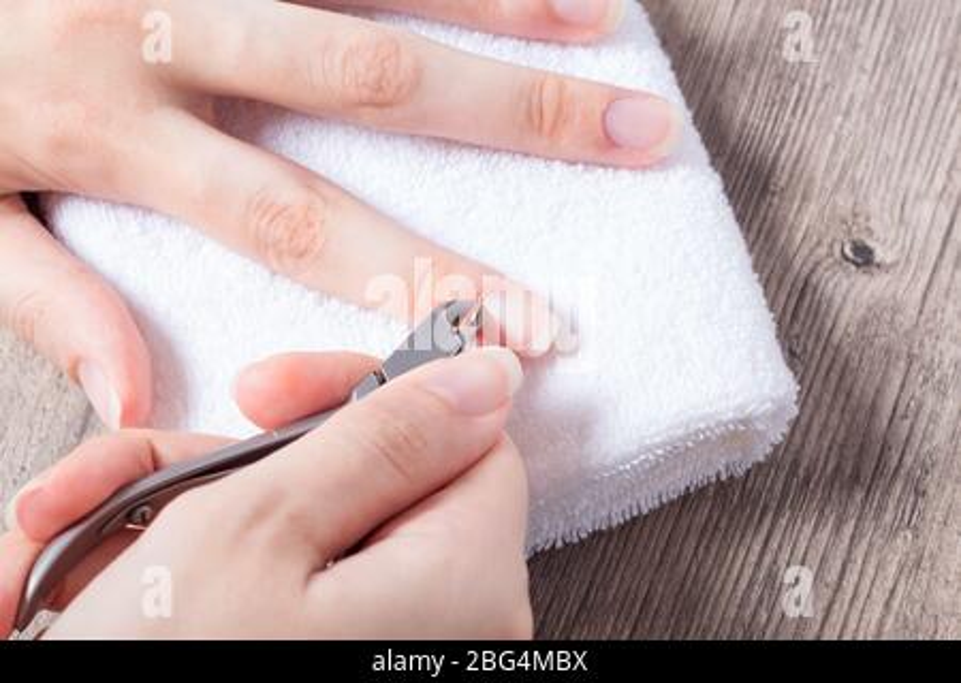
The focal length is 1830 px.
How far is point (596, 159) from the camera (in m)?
0.347
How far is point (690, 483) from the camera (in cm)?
34.6
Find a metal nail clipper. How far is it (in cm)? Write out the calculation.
Pixel: (229, 459)
Endpoints: (24, 588), (481, 310)
Size in the image = sqrt((481 - 24)**2 + (588 - 310)**2) = 535 px
Actual size ~ 9.0 cm
Distance = focal length * actual size / size in the image = 1830 * 9.0 / 535 = 30.8 cm
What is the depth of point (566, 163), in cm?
34.9
